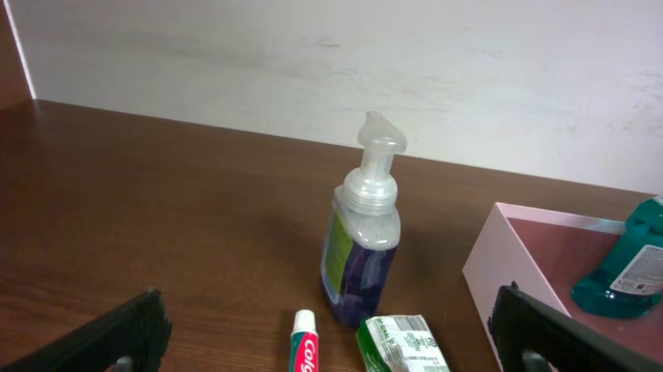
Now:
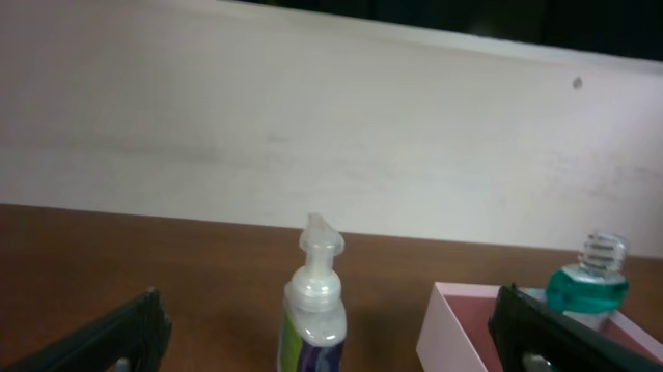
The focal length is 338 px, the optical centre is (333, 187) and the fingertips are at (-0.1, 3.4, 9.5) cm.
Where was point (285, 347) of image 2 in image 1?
[333, 250]
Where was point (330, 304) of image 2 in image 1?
[385, 208]
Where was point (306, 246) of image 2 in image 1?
[364, 142]
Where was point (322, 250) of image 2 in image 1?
[383, 147]
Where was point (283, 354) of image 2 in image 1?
[329, 258]
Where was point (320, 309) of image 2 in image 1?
[374, 212]
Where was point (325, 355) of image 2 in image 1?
[374, 260]
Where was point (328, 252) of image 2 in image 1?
[390, 149]
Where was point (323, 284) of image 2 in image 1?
[379, 186]
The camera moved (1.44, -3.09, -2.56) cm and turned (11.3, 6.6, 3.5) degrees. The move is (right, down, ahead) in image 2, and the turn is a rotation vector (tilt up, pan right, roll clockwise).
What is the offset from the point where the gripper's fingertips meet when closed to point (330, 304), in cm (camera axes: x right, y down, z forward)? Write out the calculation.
Match in image 1: (385, 208)
Lens distortion: small
Corrected for the turn = (385, 208) rotated by (-11.3, -6.6, -3.5) degrees = (350, 274)
Disparity in y = 274 − 304 = -30 px
Pixels from centre = 274 − 187 = 87 px
Depth = (focal length × move down − pixels from centre × move ahead) / disparity = (338 × (-3.09) − 87 × (-2.56)) / (-30) = (-1044.42 − (-222.72)) / (-30) = -821.7 / (-30) = 27.4 cm
Right of the camera = (x − centre x) × depth / focal length = (330 − 333) × 27.4 / 338 = -0.2 cm
Down from the camera = (y − centre y) × depth / focal length = (304 − 187) × 27.4 / 338 = 9.5 cm
From the fingertips = (right, down, depth) − fingertips = (-0.2, 9.5, 27.4) − (-0.1, 3.4, 9.5) = (-0.1, 6.1, 17.9) cm
Between the fingers? no
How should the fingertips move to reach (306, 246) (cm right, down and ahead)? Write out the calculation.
Match in image 1: (364, 142)
Lens distortion: small
Corrected for the turn = (364, 142) rotated by (-11.3, -6.6, -3.5) degrees = (324, 208)
Disparity in y = 208 − 246 = -38 px
Pixels from centre = 208 − 187 = 21 px
Depth = (focal length × move down − pixels from centre × move ahead) / disparity = (338 × (-3.09) − 21 × (-2.56)) / (-38) = (-1044.42 − (-53.76)) / (-38) = -990.66 / (-38) = 26.1 cm
Right of the camera = (x − centre x) × depth / focal length = (306 − 333) × 26.1 / 338 = -2.1 cm
Down from the camera = (y − centre y) × depth / focal length = (246 − 187) × 26.1 / 338 = 4.6 cm
From the fingertips = (right, down, depth) − fingertips = (-2.1, 4.6, 26.1) − (-0.1, 3.4, 9.5) = (-2.0, 1.2, 16.6) cm
Between the fingers? no
